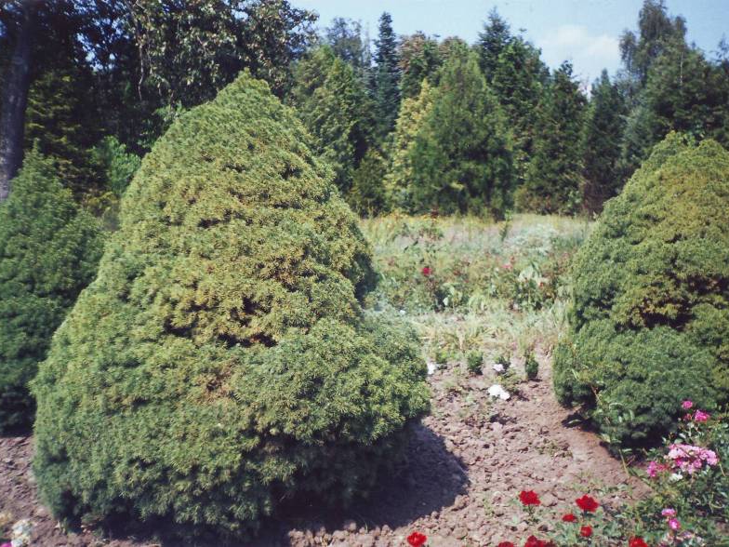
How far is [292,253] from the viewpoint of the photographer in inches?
114

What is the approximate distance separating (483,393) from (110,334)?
2637 millimetres

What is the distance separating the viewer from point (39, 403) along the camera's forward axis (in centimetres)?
288

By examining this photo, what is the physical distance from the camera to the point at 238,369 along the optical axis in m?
2.63

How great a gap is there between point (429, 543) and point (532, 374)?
1.99 m

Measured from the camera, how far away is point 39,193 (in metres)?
3.79

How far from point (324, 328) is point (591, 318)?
1925mm

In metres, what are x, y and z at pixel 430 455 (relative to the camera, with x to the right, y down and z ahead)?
(0.39, 1.06, 3.61)

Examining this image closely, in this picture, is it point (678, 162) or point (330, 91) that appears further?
point (330, 91)

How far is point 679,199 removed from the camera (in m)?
3.74

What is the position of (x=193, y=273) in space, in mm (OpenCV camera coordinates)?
(-767, -2, 2773)

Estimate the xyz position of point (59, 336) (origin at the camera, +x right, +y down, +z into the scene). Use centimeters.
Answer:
(-146, 30, 295)

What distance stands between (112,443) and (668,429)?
277 cm

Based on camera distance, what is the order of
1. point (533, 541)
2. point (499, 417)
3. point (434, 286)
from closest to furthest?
point (533, 541)
point (499, 417)
point (434, 286)

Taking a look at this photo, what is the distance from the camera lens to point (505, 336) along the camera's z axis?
532cm

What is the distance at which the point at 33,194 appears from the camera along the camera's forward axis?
3772mm

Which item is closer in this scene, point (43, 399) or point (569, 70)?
point (43, 399)

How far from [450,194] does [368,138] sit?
24.0 ft

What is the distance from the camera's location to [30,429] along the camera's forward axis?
3695 millimetres

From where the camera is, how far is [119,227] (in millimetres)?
3273

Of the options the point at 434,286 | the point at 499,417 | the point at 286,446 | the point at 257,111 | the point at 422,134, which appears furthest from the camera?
the point at 422,134

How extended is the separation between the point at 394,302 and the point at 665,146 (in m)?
3.25
